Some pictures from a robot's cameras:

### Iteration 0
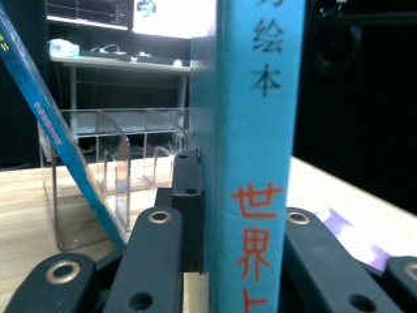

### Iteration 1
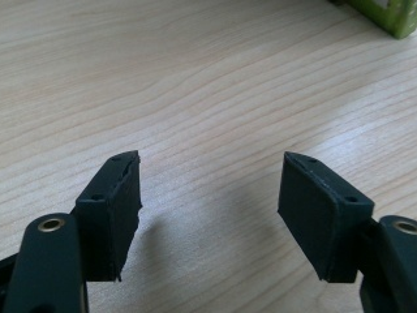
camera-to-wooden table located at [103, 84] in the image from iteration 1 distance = 15.9cm
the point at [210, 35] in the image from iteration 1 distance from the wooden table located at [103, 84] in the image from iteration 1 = 7.5cm
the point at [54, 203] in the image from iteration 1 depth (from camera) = 11.8cm
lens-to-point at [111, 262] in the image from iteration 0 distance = 6.7cm
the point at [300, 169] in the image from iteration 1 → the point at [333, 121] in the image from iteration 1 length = 7.0cm
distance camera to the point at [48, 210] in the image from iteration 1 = 11.6cm
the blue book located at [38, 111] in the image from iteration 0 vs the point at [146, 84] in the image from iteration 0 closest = the blue book located at [38, 111] in the image from iteration 0
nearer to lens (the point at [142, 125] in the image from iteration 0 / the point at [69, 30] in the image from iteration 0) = the point at [142, 125] in the image from iteration 0
